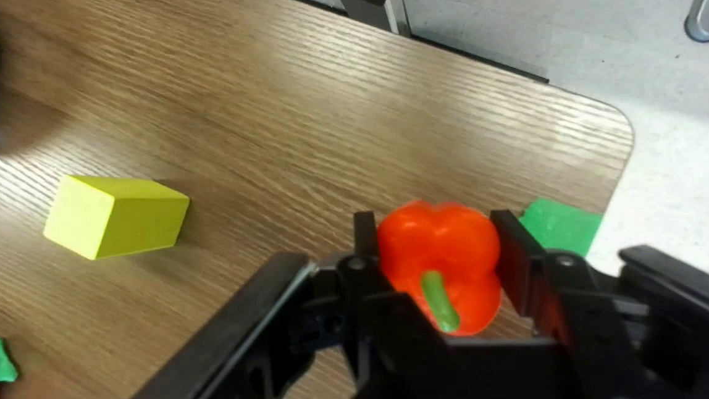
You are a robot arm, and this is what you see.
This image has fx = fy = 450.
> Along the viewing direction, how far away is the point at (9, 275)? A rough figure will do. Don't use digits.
twenty-nine centimetres
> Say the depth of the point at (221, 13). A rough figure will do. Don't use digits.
twenty-six centimetres
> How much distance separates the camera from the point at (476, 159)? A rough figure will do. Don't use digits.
twenty-three centimetres
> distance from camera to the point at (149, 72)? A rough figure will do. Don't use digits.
twenty-seven centimetres
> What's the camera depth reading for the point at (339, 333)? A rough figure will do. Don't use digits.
twelve centimetres
